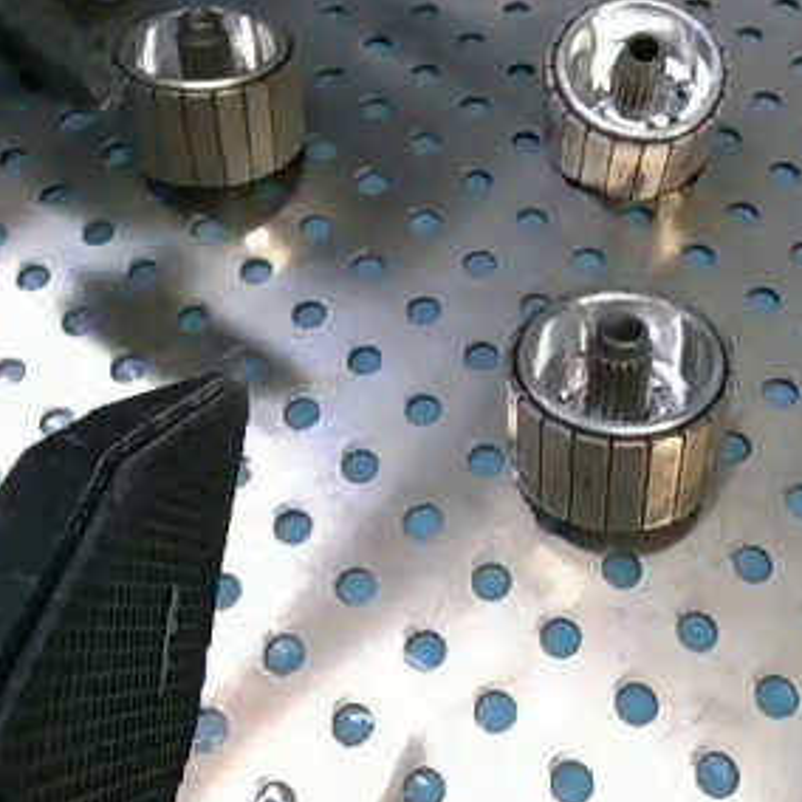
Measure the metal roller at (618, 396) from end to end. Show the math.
Actual size: about 3.9 cm
Opposite edges: (618, 292), (618, 532)
Size in pixels = 532 - 292 = 240 px
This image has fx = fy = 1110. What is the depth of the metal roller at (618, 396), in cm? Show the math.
Depth = focal length * actual size / size in pixels = 1110 * 3.9 / 240 = 18.0 cm
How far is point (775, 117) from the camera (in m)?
0.24
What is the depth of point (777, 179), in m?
0.23
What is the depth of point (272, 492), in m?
0.19
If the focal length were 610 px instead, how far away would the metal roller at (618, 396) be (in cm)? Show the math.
Depth = focal length * actual size / size in pixels = 610 * 3.9 / 240 = 9.9 cm
